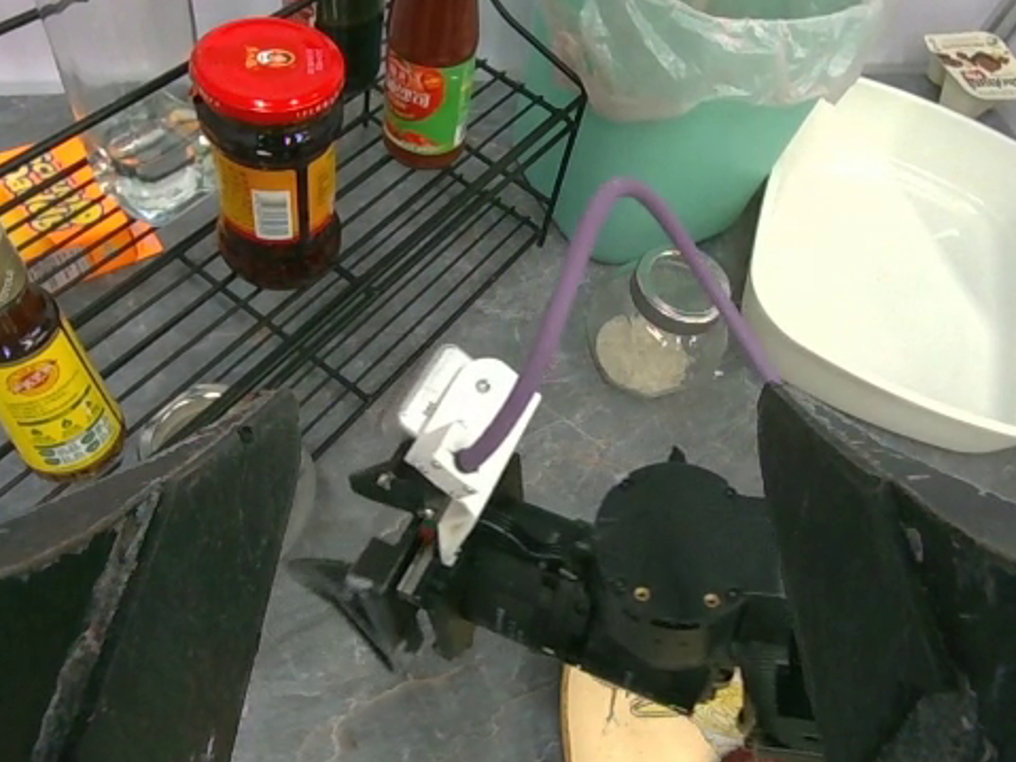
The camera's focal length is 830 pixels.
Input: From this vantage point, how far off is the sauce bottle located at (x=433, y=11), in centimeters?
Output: roughly 44.4 centimeters
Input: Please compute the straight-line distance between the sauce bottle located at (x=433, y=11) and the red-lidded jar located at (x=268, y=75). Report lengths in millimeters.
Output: roughly 117 millimeters
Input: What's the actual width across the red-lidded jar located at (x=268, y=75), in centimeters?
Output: roughly 5.5 centimeters
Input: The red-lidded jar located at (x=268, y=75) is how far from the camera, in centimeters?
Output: roughly 36.3 centimeters
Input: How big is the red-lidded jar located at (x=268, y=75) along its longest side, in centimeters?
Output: roughly 14.1 centimeters
